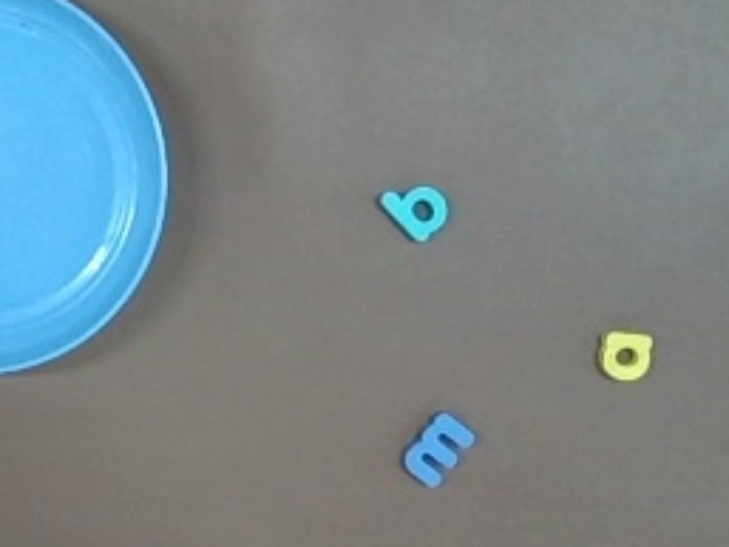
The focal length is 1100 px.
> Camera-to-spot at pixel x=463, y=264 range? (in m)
0.588
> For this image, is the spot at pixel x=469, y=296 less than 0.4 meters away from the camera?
No.
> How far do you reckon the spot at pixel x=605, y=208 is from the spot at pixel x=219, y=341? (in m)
0.211
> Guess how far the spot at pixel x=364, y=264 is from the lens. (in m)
0.582
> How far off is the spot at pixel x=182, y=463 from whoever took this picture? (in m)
0.578
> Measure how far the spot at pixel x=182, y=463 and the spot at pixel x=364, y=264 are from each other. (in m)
0.143
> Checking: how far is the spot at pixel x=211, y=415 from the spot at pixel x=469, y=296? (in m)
0.149
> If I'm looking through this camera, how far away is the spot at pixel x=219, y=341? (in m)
0.575
